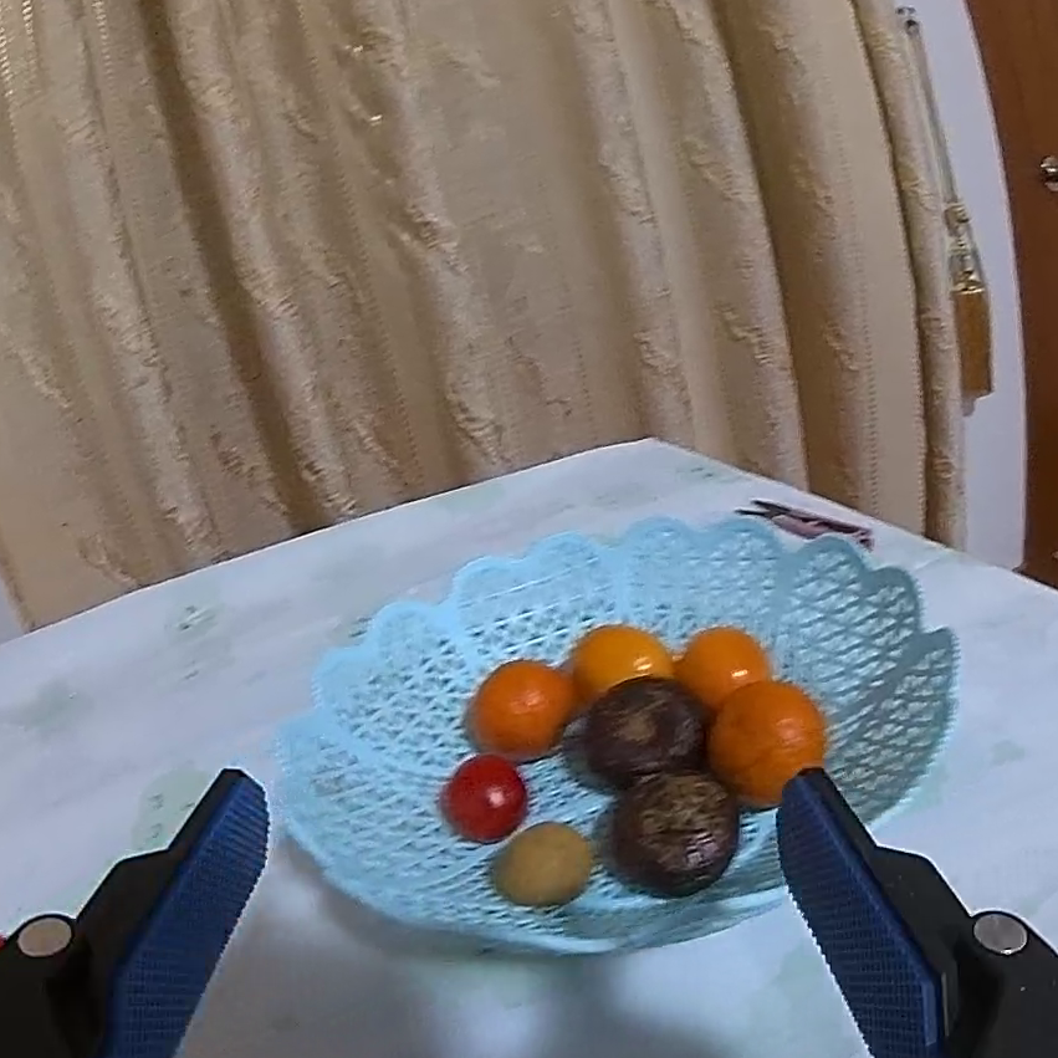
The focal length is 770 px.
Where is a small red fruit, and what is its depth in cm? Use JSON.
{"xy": [485, 798], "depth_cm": 24.3}
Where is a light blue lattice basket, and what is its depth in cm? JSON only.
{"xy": [368, 765], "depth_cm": 26.1}
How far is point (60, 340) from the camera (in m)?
0.622
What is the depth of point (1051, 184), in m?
1.093
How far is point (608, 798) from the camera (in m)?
0.254
